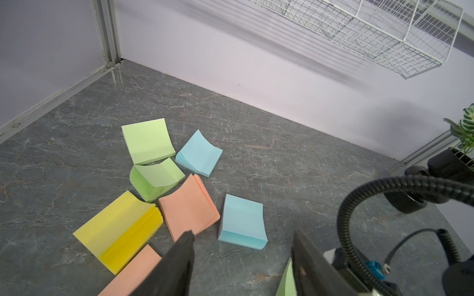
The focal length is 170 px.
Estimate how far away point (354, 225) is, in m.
0.388
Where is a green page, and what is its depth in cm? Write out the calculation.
Position in the image: (147, 137)
Edges: (142, 122), (155, 161)
Apparent span = sqrt((155 - 142)^2 + (161 - 122)^2) = 41 px
Actual span: about 7.7 cm
Distance from the camera = focal length * actual span / apparent span = 170 * 7.7 / 41 = 31.9 cm
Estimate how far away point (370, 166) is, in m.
0.587
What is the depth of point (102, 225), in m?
0.228
